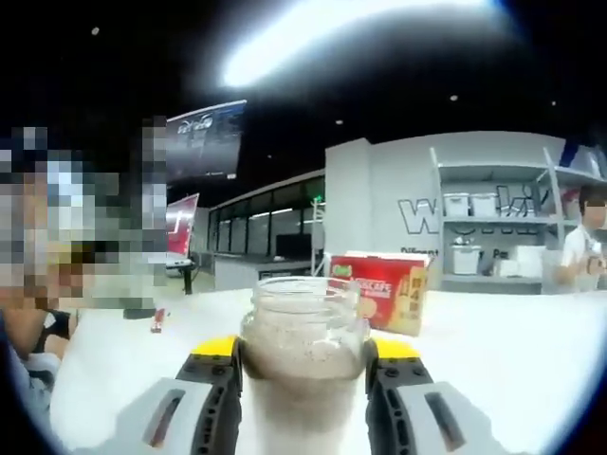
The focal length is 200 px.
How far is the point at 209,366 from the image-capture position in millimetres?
69

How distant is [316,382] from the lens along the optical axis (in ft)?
0.233

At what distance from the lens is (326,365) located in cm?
7.5

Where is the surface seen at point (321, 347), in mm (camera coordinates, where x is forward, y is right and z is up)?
(77, 7, -44)

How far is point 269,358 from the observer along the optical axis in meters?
0.075

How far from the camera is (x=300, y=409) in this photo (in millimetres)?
71

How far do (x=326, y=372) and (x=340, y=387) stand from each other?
0.045 ft

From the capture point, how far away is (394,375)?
0.065 m

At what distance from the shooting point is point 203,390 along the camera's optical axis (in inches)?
2.10

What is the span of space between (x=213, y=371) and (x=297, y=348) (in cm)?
3.8

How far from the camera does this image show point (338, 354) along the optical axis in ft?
0.256

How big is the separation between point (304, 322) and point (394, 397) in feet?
0.162

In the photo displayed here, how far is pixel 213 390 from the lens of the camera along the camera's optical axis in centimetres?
5.6

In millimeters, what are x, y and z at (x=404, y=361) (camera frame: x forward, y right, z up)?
(72, 46, -54)

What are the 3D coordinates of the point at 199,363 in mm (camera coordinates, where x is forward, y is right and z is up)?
(69, -47, -53)
